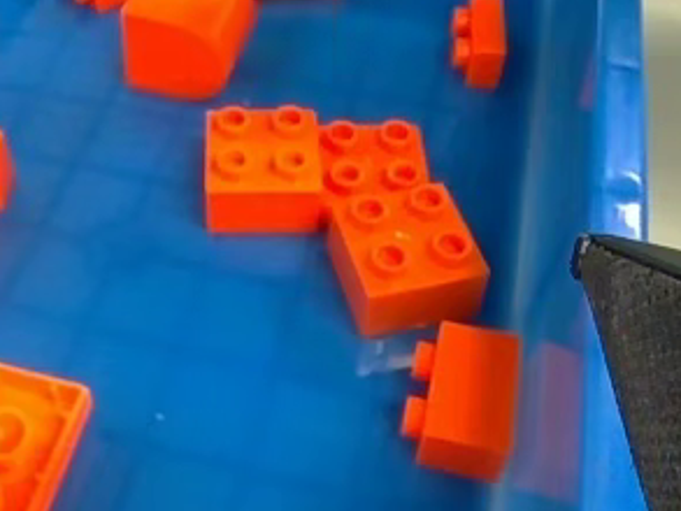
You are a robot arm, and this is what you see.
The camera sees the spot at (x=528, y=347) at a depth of 0.218m.
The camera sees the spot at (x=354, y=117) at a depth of 0.280m.
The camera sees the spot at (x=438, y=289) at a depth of 0.224m.
